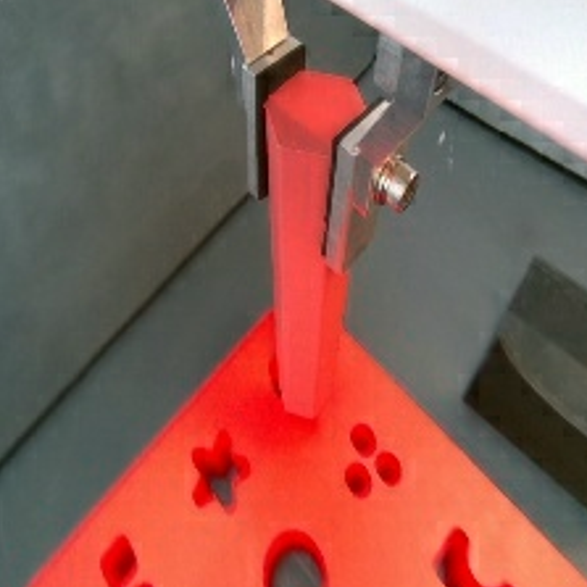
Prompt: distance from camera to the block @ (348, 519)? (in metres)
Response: 0.247 m

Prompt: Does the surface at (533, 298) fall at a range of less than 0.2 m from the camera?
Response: no

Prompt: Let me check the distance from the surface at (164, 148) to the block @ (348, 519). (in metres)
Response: 0.282 m

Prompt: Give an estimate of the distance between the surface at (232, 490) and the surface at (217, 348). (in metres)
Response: 0.095 m

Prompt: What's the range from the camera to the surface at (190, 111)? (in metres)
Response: 0.387 m

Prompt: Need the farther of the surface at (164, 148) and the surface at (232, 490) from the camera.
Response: the surface at (164, 148)

